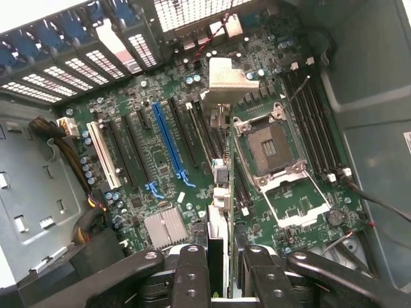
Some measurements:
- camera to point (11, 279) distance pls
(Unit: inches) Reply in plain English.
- The distance between the lens and point (11, 279) is 7.1 inches.
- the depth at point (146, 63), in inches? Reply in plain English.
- From the viewpoint of this photo, point (146, 63) is 11.6 inches away.
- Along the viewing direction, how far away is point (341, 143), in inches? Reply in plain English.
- Along the camera's viewing axis, point (341, 143) is 12.7 inches out.
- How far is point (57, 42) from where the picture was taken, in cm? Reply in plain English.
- The depth of point (57, 42) is 20.2 centimeters.
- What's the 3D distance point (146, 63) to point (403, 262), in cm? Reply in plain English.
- Taking depth into account, point (146, 63) and point (403, 262) are 37.4 centimeters apart.
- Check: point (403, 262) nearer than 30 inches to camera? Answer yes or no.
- yes
